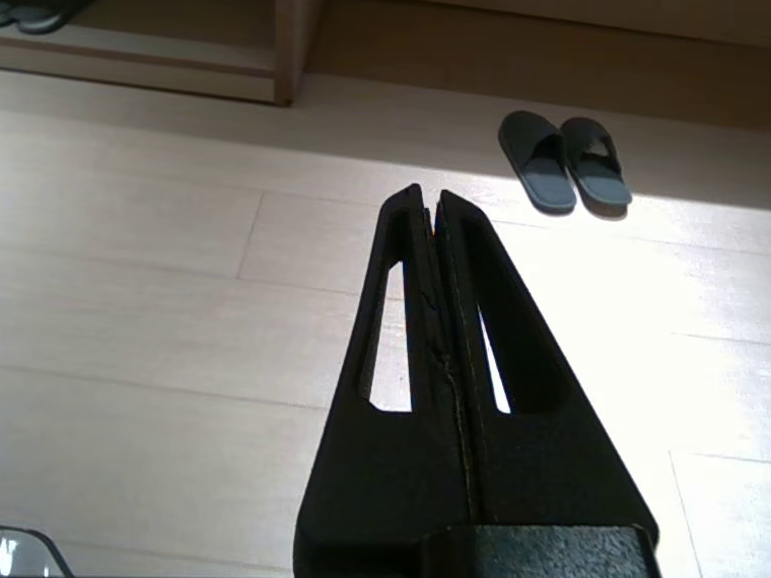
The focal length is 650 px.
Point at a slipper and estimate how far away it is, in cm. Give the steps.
Location: (528, 133)
Opposite edges: (517, 175), (562, 150)
Size in pixels = √((562 − 517)² + (175 − 150)²) = 51 px
Actual size ≈ 10.0 cm
Distance = focal length × actual size ÷ size in pixels = 650 × 10.0 ÷ 51 = 127.5 cm
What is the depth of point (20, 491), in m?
0.71
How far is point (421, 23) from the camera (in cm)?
156.2
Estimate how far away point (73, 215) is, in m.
1.01
